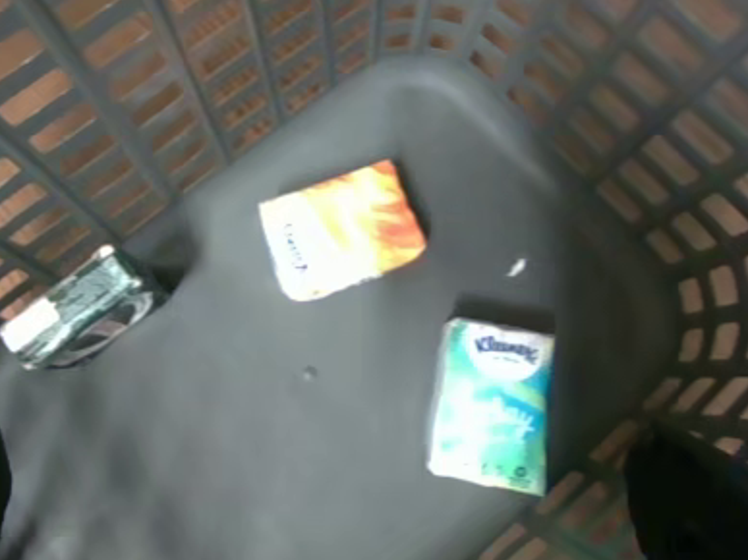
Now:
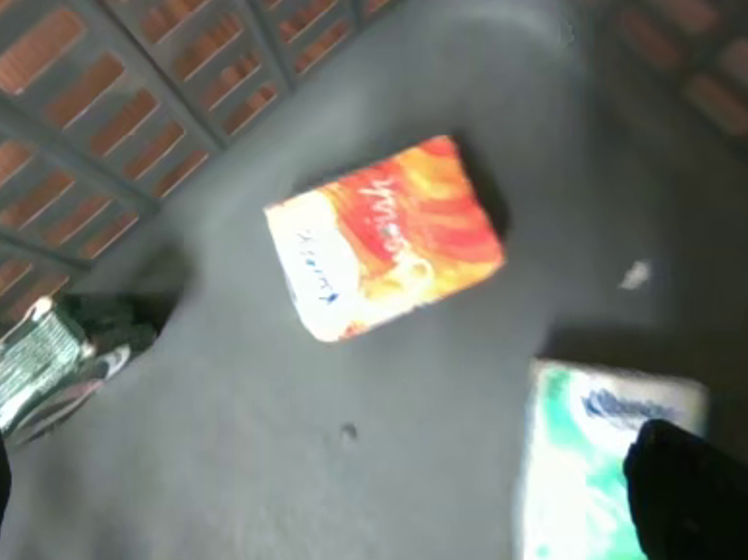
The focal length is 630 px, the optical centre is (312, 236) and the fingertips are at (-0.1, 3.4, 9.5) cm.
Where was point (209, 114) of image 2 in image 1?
[226, 135]
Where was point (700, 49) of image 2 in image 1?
[558, 117]
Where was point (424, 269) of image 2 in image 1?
[370, 250]
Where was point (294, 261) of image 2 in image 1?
[278, 240]
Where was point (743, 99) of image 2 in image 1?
[584, 149]
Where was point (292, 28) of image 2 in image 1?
[284, 82]
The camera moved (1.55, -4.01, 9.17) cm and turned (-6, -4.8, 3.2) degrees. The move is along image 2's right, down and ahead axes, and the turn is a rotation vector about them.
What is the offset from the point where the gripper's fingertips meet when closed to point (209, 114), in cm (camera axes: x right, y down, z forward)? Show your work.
In image 1: (226, 135)
Lens distortion: small
With the camera's turn undone = (226, 135) rotated by (6, 4.8, -3.2) degrees = (271, 71)
Shift in x = 271 - 209 = 62 px
Pixels from centre = 271 - 312 = -41 px
Depth = (focal length · move right - pixels from centre · move ahead) / shift = (630 · 1.55 - (-41) · 9.17) / 62 = (976.5 - (-375.97)) / 62 = 1352.47 / 62 = 21.8 cm
Right of the camera = (x - centre x) · depth / focal length = (209 - 312) · 21.8 / 630 = -3.6 cm
Down from the camera = (y - centre y) · depth / focal length = (114 - 236) · 21.8 / 630 = -4.2 cm
From the fingertips = (right, down, depth) - fingertips = (-3.6, -4.2, 21.8) - (-0.1, 3.4, 9.5) = (-3.5, -7.6, 12.3) cm
Would closing now pinch that exact spot? no
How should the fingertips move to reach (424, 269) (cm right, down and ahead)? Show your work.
In image 1: (370, 250)
Lens distortion: small
With the camera's turn undone = (370, 250) rotated by (6, 4.8, -3.2) degrees = (423, 179)
Shift in y = 179 - 269 = -90 px
Pixels from centre = 179 - 236 = -57 px
Depth = (focal length · move down - pixels from centre · move ahead) / shift = (630 · (-4.01) - (-57) · 9.17) / (-90) = (-2526.3 - (-522.69)) / (-90) = -2003.61 / (-90) = 22.3 cm
Right of the camera = (x - centre x) · depth / focal length = (424 - 312) · 22.3 / 630 = 4.0 cm
Down from the camera = (y - centre y) · depth / focal length = (269 - 236) · 22.3 / 630 = 1.2 cm
From the fingertips = (right, down, depth) - fingertips = (4.0, 1.2, 22.3) - (-0.1, 3.4, 9.5) = (4.1, -2.2, 12.8) cm
Would closing now pinch that exact spot? no
